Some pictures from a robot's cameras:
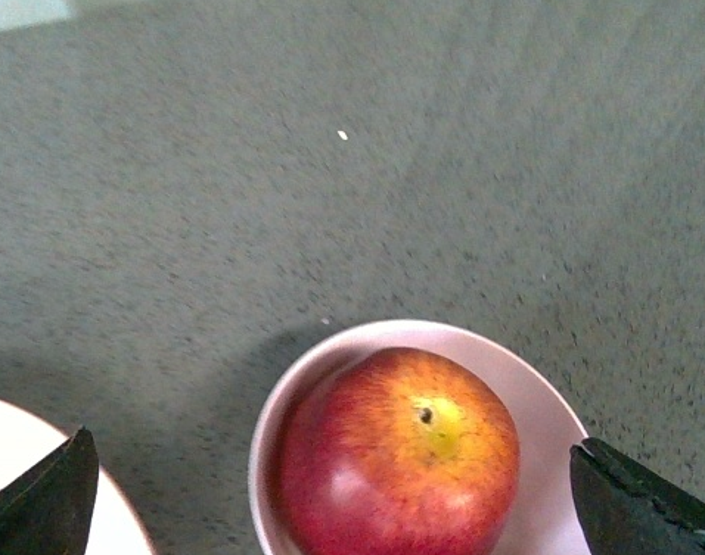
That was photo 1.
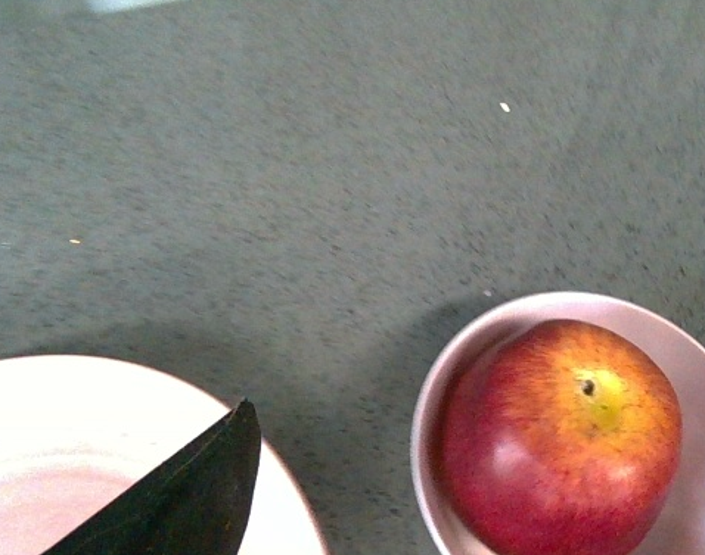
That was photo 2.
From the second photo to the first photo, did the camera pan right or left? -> right
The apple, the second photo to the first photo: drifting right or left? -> left
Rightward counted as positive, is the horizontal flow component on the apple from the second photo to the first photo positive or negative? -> negative
